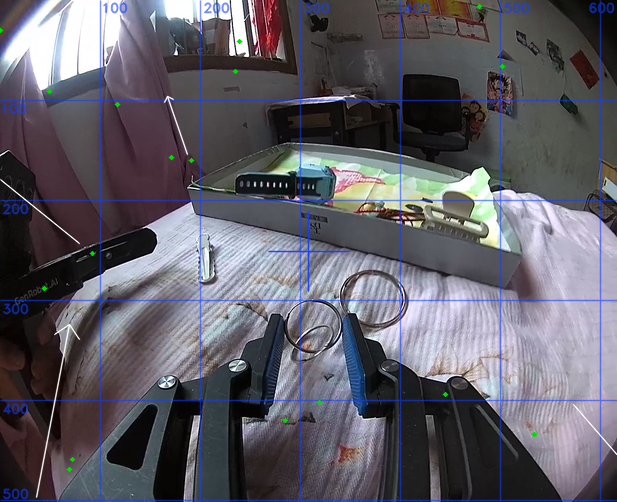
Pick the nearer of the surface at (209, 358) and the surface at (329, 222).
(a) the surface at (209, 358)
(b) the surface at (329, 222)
a
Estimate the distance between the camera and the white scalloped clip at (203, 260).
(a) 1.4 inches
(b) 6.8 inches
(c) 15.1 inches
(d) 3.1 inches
b
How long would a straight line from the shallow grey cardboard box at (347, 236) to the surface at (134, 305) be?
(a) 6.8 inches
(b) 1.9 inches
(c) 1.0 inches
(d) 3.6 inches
a
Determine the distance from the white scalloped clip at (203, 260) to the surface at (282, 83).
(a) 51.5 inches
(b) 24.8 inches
a
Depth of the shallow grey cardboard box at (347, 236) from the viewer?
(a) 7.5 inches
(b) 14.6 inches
a
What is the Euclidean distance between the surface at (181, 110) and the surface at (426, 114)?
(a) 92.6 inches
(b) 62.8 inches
b
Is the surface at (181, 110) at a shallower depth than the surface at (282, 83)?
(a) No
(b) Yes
b
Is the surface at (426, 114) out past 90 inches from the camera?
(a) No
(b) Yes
a
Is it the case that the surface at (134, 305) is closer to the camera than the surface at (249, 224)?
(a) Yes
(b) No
a
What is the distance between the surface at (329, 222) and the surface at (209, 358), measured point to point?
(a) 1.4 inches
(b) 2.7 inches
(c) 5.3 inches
c
